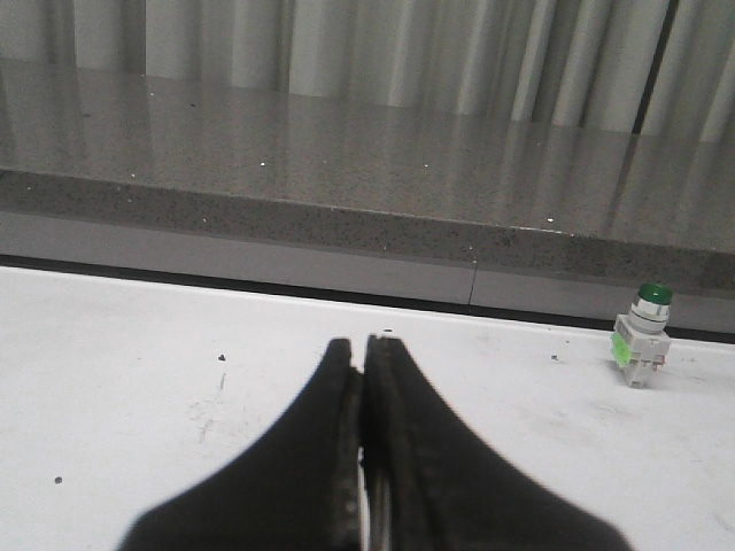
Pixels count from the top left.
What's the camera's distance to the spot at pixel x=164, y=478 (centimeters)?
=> 32.3 centimeters
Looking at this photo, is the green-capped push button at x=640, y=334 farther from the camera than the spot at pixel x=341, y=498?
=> Yes
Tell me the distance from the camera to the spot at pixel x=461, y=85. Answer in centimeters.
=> 107.8 centimeters
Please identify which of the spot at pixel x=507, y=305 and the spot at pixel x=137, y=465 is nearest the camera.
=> The spot at pixel x=137, y=465
